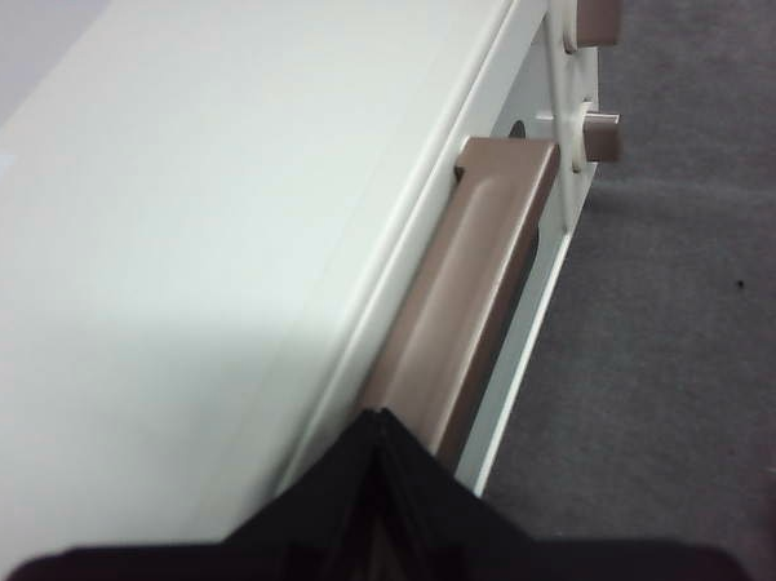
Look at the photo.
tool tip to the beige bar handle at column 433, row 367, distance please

27 mm.

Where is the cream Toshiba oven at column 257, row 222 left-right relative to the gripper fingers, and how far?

Left by 35 mm.

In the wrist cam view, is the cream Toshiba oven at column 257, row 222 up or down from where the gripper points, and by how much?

Up by 35 mm.

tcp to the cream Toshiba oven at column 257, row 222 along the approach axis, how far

63 mm.

